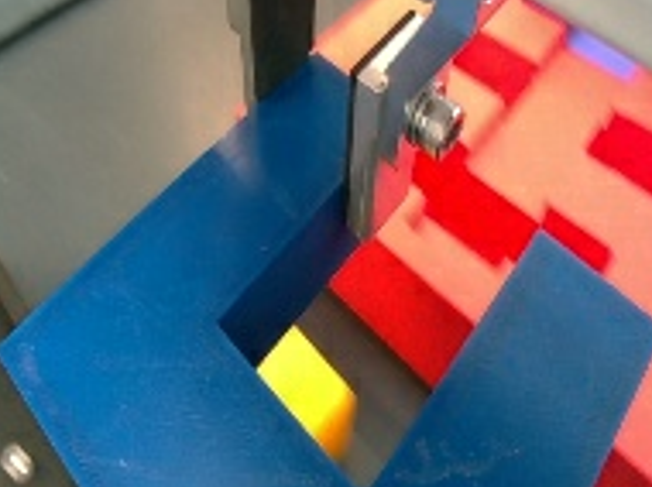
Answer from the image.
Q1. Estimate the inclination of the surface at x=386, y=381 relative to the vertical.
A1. 90°.

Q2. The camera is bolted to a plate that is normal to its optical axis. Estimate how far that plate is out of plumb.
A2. 49°.

